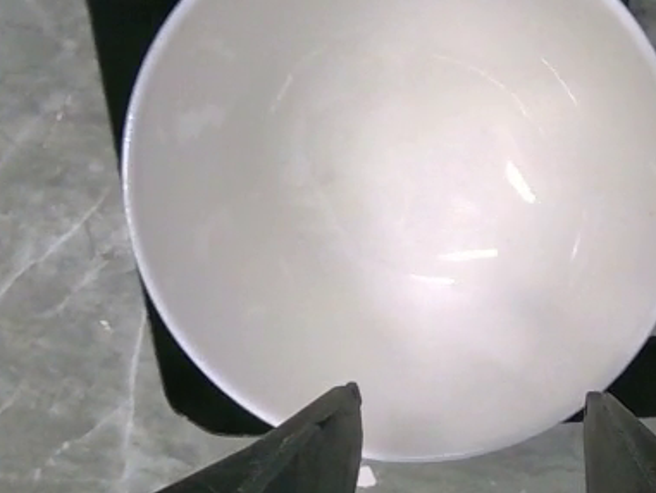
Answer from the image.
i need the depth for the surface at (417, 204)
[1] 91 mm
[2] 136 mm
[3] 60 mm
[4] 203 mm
4
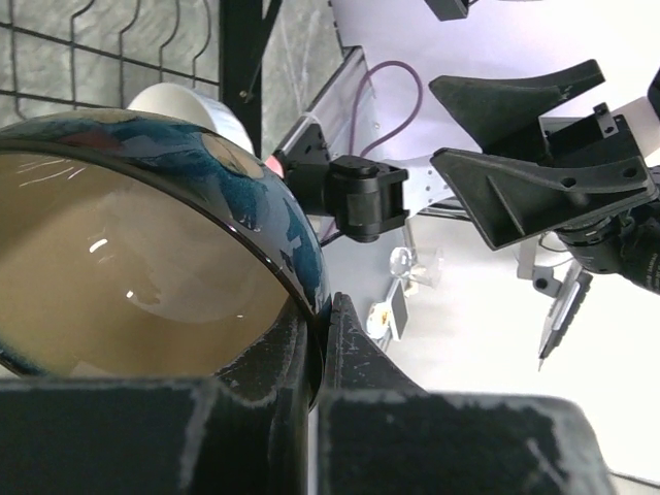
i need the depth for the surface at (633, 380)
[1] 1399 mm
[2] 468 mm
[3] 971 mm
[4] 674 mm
1
